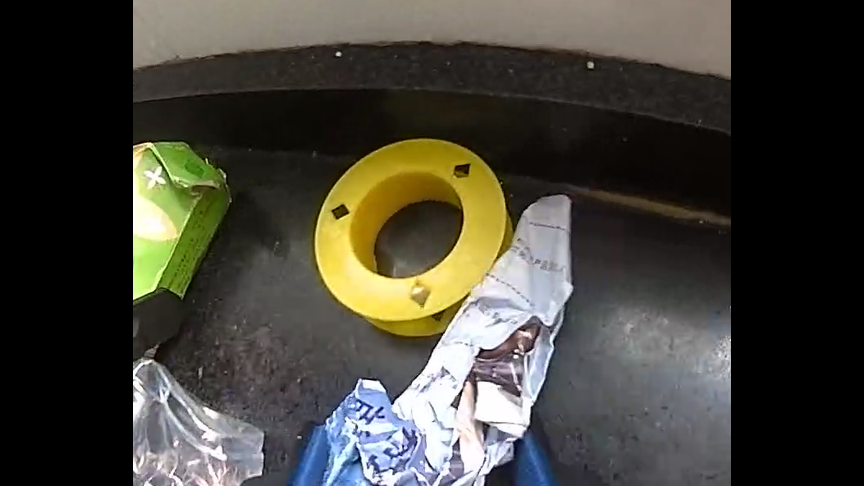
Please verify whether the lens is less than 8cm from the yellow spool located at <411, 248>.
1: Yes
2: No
2
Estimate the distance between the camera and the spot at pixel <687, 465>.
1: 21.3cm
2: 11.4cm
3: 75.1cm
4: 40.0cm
2
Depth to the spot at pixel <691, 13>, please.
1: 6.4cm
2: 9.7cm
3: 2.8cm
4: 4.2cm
2
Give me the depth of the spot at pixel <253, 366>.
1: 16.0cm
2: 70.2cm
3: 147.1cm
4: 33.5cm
1
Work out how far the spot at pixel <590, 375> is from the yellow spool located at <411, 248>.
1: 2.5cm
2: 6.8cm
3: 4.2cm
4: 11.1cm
2
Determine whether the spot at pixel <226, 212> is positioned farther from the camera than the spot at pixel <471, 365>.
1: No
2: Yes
2
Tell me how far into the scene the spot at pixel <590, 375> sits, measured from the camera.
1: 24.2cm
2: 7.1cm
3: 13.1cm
3
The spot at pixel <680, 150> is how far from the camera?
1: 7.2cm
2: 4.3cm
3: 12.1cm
3
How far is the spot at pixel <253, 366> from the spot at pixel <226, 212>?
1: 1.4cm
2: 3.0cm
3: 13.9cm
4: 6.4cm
4
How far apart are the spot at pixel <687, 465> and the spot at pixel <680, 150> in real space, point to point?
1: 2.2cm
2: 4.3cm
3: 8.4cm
3
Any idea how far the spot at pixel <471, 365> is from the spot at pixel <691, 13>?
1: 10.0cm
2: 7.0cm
1
